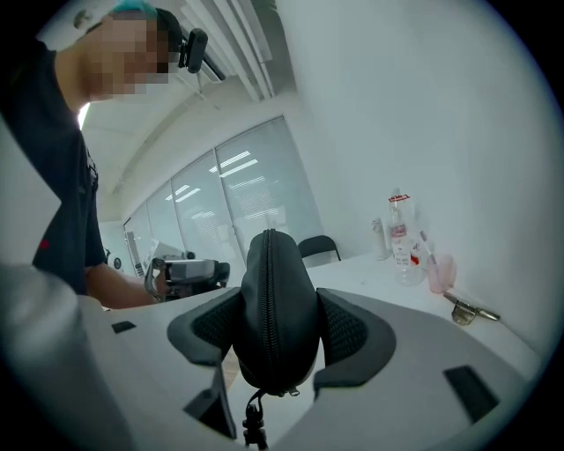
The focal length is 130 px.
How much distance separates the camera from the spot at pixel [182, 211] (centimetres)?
201.4

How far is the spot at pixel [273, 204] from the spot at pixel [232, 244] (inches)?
32.4

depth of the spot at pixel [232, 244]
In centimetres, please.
182.9

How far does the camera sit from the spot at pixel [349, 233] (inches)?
55.3

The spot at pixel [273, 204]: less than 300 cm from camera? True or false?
True

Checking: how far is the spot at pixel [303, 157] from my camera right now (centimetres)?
144.9

